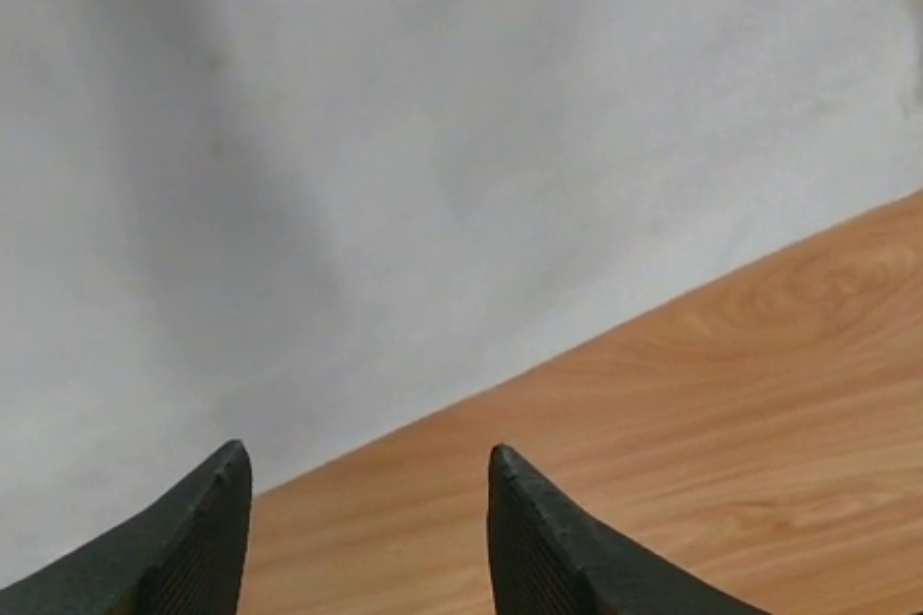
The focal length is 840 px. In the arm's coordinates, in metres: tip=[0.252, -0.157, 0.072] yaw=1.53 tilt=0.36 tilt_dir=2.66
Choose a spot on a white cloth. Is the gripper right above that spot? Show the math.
White cloth: pixel (280, 160)
Going straight down, the gripper lands at: (328, 313)
Offset right in the image: about -0.010 m
Offset up in the image: about 0.039 m
Image right, in the arm's axes = (cos(yaw), sin(yaw)) = (cos(1.53), sin(1.53)) = (0.041, 0.999)
Image up, in the arm's axes = (-sin(yaw), cos(yaw)) = (-0.999, 0.041)
Move = offset right * image right + offset up * image up = -0.010 * (0.041, 0.999) + 0.039 * (-0.999, 0.041) = (-0.039, -0.008) m
New position = tip + move = (0.252, -0.157) + (-0.039, -0.008) = (0.213, -0.165) m
Length of the move = sqrt((-0.039)^2 + (-0.008)^2) = 0.040 m
Lined up (within 0.02 m)? 0.040 >= 0.02, so no
